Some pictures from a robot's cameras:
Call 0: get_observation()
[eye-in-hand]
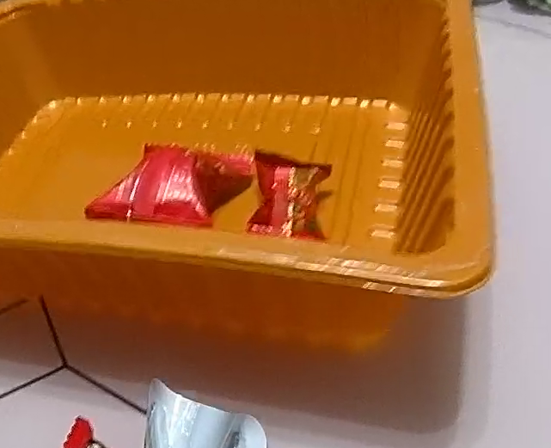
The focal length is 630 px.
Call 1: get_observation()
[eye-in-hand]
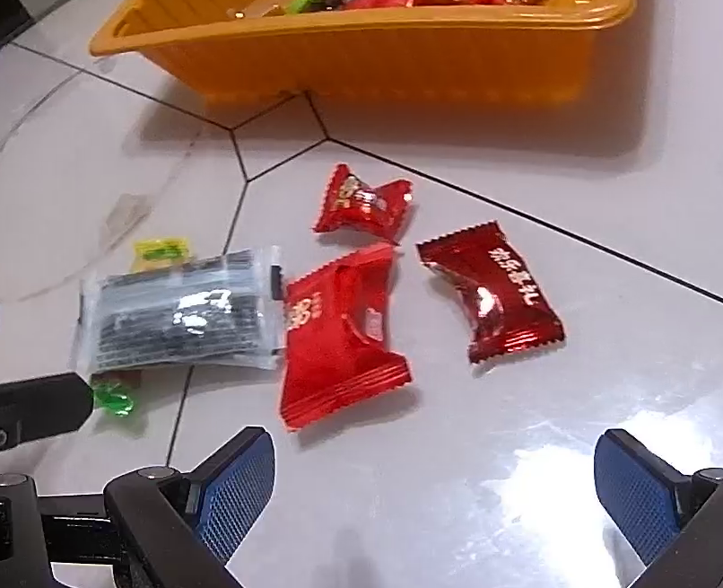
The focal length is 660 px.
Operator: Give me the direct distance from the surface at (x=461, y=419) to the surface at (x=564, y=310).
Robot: approximately 5.3 cm
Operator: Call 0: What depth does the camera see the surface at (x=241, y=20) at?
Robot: approximately 33.6 cm
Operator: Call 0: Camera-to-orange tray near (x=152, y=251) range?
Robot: approximately 17.7 cm
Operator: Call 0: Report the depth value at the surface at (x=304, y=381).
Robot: approximately 22.0 cm
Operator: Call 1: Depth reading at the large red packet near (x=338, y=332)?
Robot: approximately 22.6 cm
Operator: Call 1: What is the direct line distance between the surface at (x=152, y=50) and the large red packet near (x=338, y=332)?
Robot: approximately 19.9 cm
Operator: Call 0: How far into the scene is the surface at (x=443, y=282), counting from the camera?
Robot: approximately 16.0 cm
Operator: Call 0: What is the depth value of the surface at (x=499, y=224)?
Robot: approximately 27.3 cm
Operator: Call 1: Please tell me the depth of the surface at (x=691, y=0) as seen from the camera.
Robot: approximately 28.9 cm
